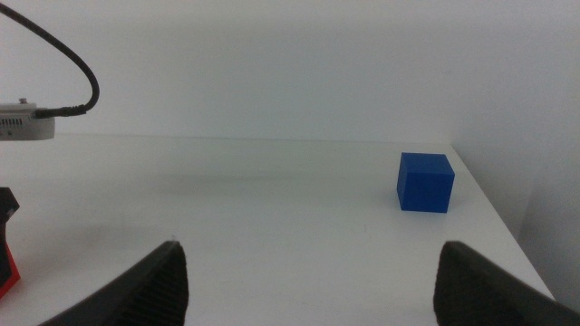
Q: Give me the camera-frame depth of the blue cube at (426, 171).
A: 451 millimeters
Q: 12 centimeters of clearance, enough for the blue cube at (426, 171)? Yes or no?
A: yes
